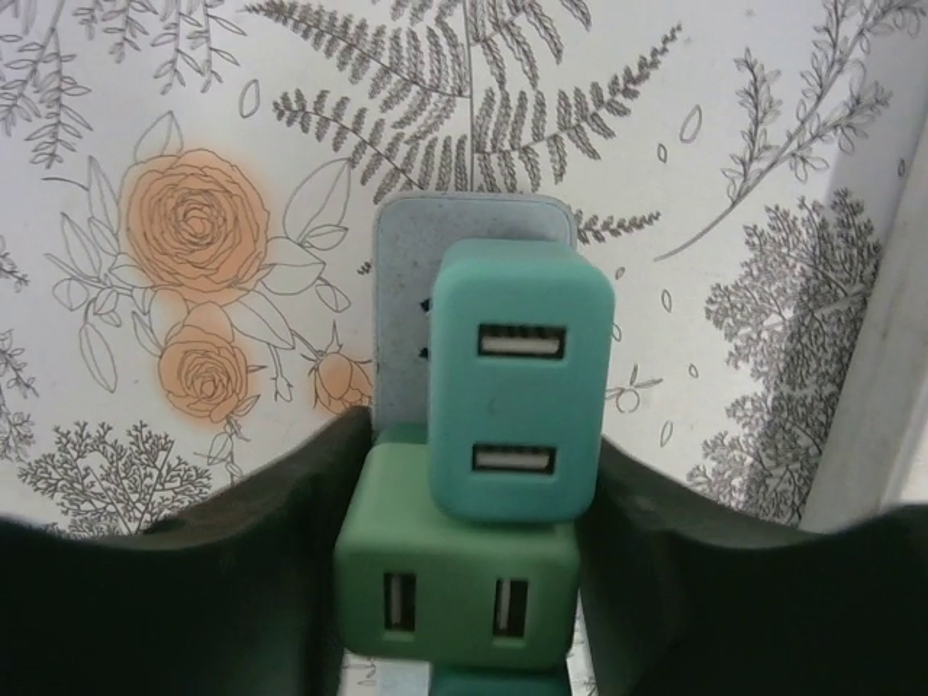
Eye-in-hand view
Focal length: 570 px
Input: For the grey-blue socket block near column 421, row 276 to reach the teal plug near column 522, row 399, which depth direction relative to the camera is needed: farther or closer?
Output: closer
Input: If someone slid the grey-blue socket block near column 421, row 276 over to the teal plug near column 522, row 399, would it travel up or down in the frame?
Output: down
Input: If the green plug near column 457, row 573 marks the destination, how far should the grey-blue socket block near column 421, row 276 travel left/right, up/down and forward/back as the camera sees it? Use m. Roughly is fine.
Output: right 0.01 meters; down 0.05 meters; back 0.03 meters
